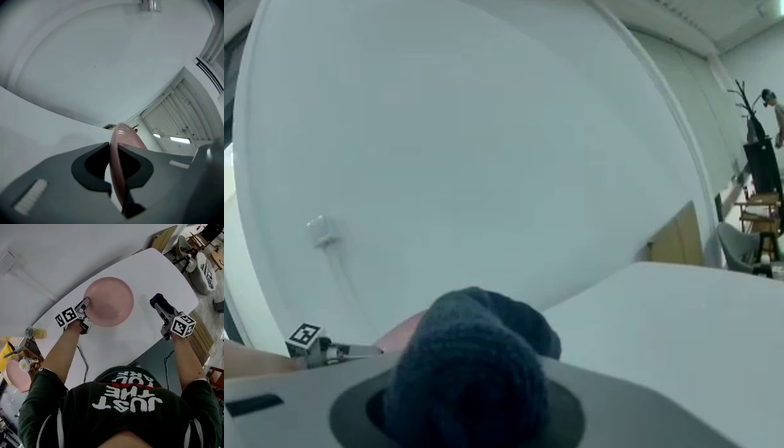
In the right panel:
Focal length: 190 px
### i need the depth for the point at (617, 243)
73.6 centimetres

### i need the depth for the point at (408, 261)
52.7 centimetres

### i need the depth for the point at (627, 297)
41.3 centimetres

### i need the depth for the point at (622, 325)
33.7 centimetres

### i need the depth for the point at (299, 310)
38.5 centimetres

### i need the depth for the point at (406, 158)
55.1 centimetres

